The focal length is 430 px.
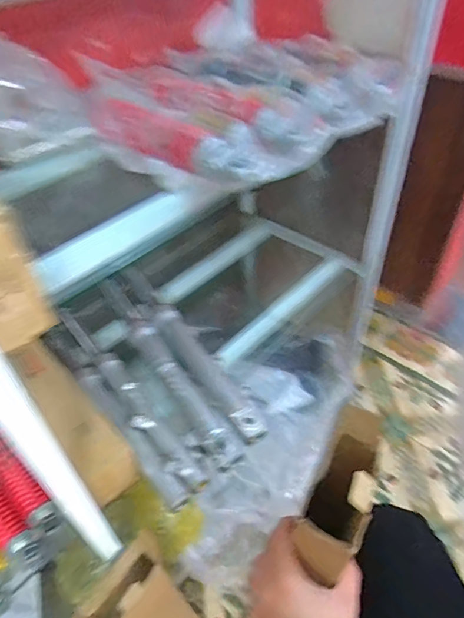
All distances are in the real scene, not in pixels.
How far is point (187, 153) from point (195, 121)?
0.272 ft

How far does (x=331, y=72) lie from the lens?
657mm

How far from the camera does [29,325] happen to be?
0.357 meters

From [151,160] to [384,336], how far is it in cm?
108.7

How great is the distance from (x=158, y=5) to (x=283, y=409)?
0.864m

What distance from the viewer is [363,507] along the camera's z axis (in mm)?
388

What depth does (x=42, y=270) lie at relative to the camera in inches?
19.44

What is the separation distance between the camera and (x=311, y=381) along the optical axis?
1041 millimetres

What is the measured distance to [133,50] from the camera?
2.543 feet

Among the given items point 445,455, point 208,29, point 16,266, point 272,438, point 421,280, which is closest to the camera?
point 16,266

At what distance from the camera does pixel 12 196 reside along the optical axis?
0.596 m

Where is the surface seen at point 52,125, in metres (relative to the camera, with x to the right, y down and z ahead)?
(-0.235, -0.241, 0.568)

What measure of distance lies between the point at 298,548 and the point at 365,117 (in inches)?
22.19

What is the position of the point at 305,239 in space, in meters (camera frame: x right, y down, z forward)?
(0.176, -0.166, 1.037)

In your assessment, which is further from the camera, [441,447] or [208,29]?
[441,447]

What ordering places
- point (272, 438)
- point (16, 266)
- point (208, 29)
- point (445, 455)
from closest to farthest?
point (16, 266) → point (208, 29) → point (272, 438) → point (445, 455)

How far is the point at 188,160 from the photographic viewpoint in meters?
0.514

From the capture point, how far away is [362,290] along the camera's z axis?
3.287 ft

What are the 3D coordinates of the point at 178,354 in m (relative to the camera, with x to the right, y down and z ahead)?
(-0.096, 0.080, 0.770)

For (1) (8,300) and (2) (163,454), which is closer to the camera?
(1) (8,300)

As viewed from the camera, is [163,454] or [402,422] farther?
[402,422]

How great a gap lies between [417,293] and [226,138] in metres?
1.078

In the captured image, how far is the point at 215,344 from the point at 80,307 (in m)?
0.324
